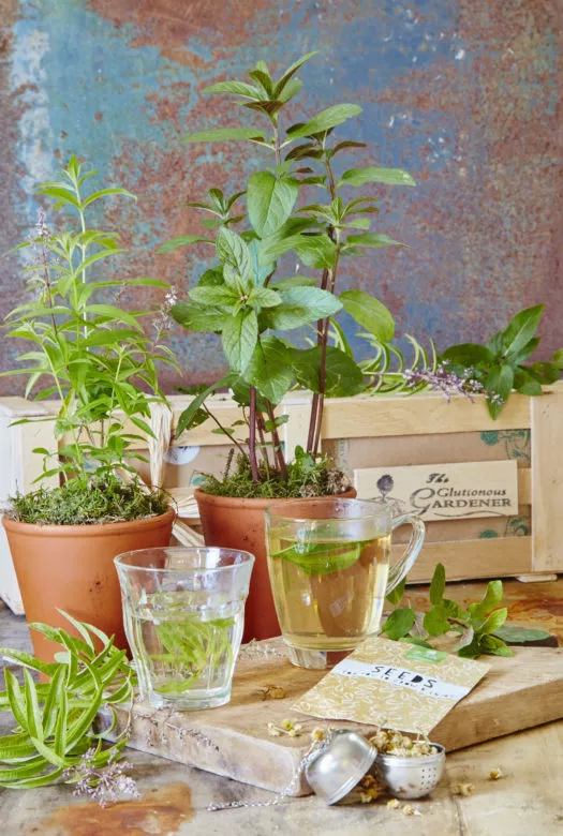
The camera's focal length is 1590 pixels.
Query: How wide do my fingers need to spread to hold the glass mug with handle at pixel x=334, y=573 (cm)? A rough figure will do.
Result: 11 centimetres
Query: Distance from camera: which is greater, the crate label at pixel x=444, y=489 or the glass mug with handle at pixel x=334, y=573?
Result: The crate label
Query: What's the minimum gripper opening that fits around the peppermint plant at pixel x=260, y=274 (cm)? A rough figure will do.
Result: 16 centimetres
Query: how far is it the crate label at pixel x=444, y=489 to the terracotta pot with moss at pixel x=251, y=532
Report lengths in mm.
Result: 415 millimetres
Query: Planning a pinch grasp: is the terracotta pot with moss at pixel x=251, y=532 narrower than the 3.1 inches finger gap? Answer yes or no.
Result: No
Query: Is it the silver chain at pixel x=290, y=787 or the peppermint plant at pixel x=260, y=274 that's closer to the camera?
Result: The silver chain
